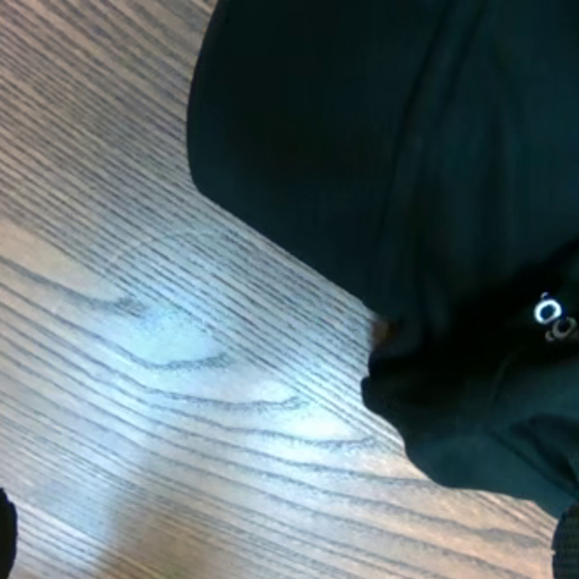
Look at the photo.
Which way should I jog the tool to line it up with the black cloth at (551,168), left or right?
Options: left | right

right

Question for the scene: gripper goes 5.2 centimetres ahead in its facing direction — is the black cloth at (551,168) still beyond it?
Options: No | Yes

Yes

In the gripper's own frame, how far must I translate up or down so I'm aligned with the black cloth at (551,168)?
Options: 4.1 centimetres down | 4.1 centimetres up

4.1 centimetres up

